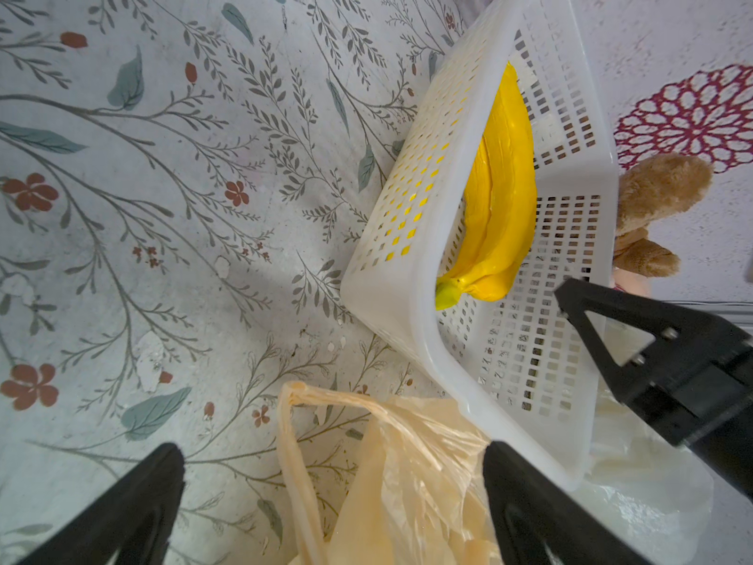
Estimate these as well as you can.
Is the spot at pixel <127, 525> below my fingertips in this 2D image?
yes

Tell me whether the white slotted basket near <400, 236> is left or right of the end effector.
right

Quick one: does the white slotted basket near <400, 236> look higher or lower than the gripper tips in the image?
higher

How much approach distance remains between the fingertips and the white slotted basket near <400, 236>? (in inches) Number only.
4

